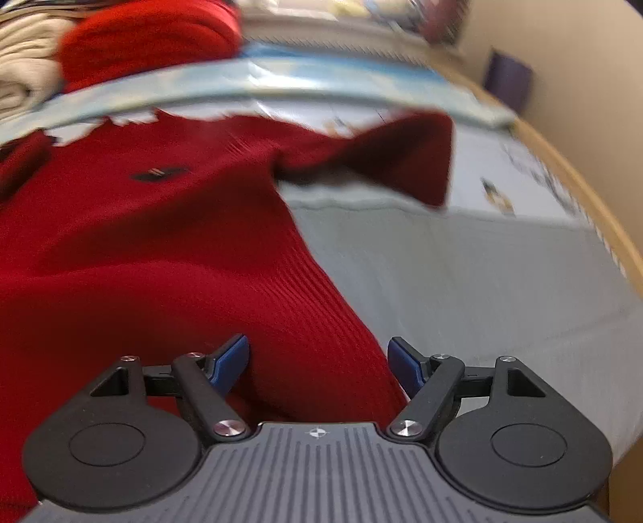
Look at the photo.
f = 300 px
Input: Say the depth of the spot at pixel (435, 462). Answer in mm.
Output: 47 millimetres.
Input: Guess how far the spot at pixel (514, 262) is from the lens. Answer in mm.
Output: 325 millimetres.
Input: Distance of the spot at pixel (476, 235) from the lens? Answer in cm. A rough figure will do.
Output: 34 centimetres.
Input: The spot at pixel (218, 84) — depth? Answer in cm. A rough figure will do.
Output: 56 centimetres.
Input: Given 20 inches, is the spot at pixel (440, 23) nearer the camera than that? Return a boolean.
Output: False
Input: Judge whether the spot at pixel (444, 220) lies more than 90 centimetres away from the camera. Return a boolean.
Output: False
